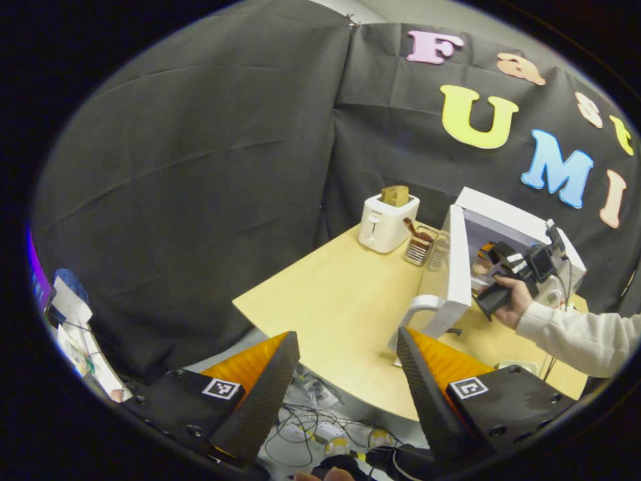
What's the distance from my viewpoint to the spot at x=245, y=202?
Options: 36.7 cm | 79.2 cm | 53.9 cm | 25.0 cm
79.2 cm
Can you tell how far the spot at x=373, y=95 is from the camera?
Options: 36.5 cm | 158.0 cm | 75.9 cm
75.9 cm
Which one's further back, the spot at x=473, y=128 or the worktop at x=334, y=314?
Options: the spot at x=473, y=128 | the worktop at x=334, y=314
the spot at x=473, y=128
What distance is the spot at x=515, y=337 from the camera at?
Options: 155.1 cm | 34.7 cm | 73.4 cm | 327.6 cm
34.7 cm
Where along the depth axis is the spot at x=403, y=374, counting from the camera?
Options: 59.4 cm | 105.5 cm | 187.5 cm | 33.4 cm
33.4 cm
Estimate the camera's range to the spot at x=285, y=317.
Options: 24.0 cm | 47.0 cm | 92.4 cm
47.0 cm
